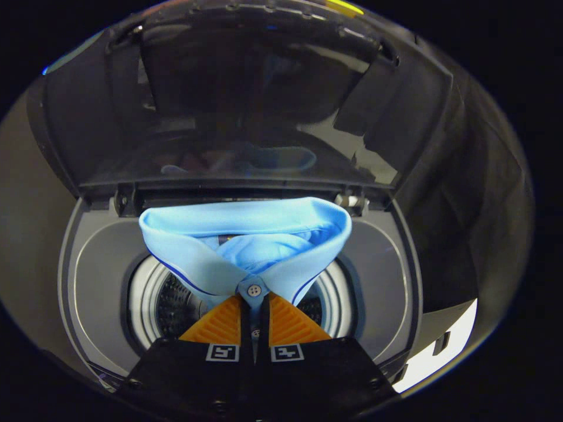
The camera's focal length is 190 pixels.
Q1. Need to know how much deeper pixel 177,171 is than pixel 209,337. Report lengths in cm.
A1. 6.5 centimetres

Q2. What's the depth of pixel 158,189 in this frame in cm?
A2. 14.3 centimetres

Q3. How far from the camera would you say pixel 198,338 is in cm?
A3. 6.9 centimetres

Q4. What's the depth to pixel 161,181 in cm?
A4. 13.9 centimetres

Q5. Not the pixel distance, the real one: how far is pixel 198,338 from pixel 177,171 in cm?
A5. 13.8 centimetres

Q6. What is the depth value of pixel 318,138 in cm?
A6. 13.9 centimetres

